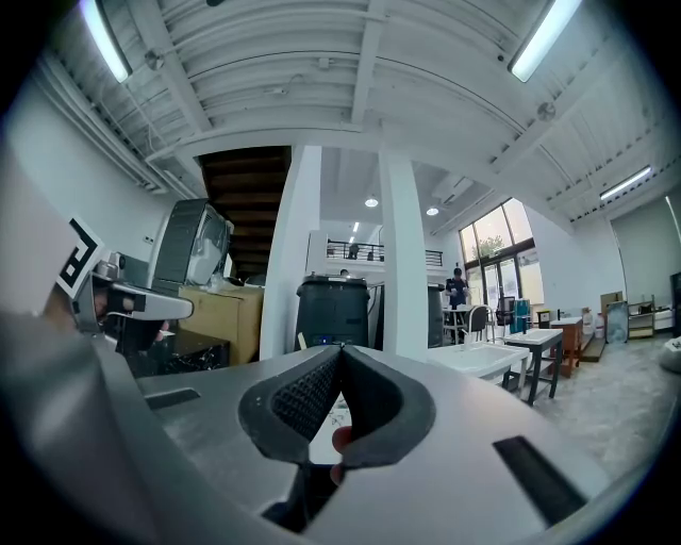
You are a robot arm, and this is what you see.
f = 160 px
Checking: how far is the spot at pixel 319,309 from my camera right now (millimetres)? 1166 mm
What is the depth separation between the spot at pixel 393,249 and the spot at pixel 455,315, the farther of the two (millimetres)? 1416 mm
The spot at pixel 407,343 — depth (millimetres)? 857 mm
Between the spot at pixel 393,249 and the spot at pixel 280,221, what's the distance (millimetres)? 882 mm
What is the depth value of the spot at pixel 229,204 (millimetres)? 2061 mm
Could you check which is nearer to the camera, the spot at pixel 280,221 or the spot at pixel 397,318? the spot at pixel 397,318
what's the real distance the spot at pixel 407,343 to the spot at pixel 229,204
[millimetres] 2783 mm
